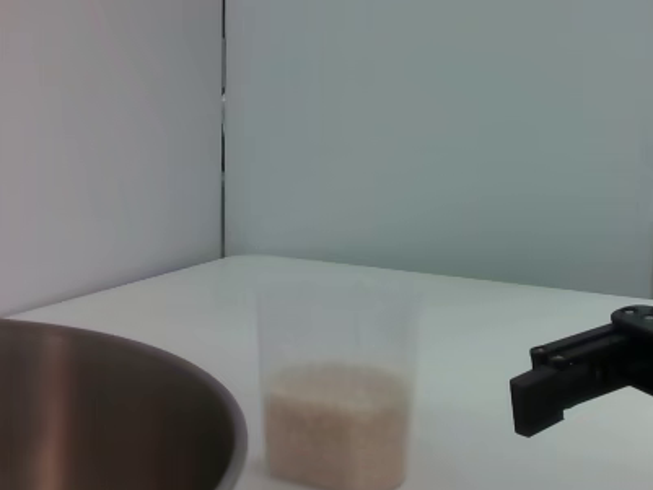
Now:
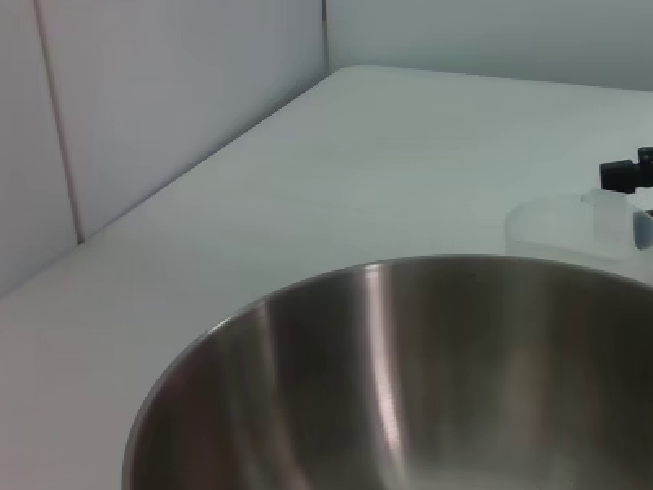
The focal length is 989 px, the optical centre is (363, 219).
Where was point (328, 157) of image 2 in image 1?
[176, 311]
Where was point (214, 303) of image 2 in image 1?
out of view
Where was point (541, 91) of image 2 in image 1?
[424, 280]
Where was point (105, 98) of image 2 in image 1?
out of view
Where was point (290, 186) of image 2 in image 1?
[121, 328]
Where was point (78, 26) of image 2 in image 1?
out of view
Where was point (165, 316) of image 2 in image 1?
out of view
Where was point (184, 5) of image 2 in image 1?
[43, 144]
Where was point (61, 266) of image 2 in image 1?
out of view
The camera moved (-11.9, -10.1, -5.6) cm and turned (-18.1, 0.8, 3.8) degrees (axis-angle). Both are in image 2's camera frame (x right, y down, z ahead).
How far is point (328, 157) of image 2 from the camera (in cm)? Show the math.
In image 1: (176, 311)
Lens distortion: small
Corrected for the turn = (176, 311) rotated by (18.1, -0.8, -3.8) degrees = (154, 8)
Shift in x = 154 − 328 = -174 px
Pixels from centre = 154 − 363 = -209 px
Depth = (focal length × move right − pixels from centre × move ahead) / shift = (989 × (-11.9) − (-209) × (-5.6)) / (-174) = (-11769.1 − 1170.4) / (-174) = -12939.5 / (-174) = 74.4 cm
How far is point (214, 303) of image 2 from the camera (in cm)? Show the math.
In image 1: out of view, so can't triangulate
Estimated depth ≈ 55.9 cm
